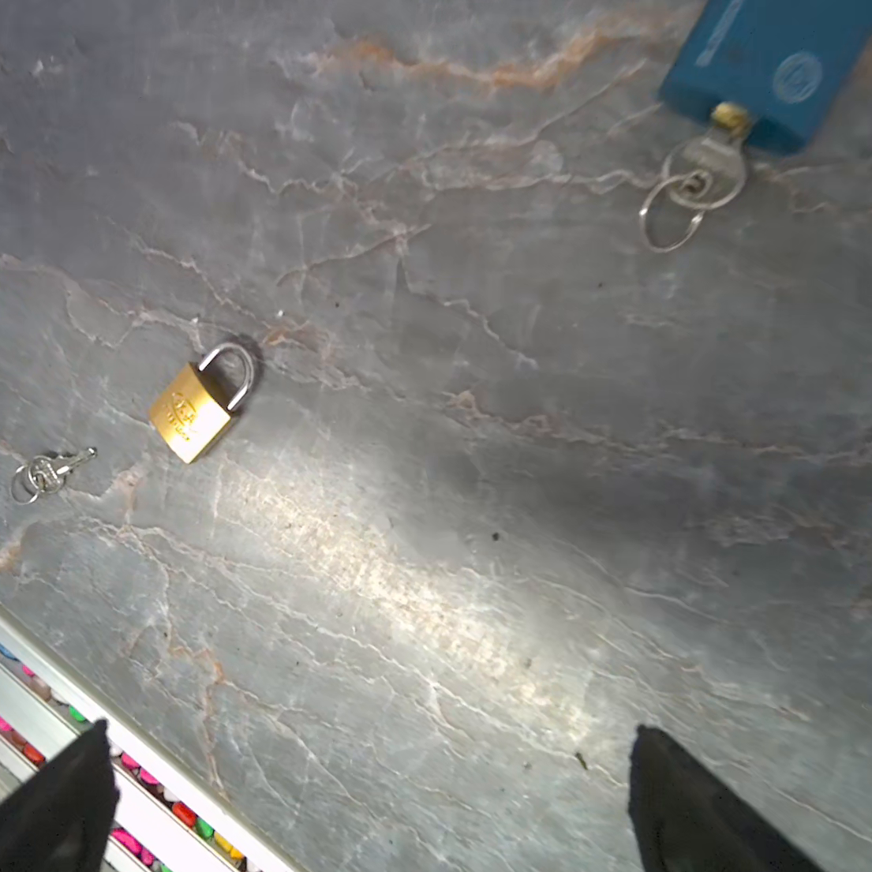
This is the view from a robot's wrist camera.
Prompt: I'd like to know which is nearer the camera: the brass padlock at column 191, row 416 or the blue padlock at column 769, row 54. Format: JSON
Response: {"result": "blue padlock"}

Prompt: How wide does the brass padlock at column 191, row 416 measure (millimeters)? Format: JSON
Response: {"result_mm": 24}

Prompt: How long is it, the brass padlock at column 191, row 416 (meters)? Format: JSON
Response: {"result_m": 0.042}

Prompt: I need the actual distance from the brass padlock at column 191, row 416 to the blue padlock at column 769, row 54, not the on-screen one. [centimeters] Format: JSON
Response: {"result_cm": 18.7}

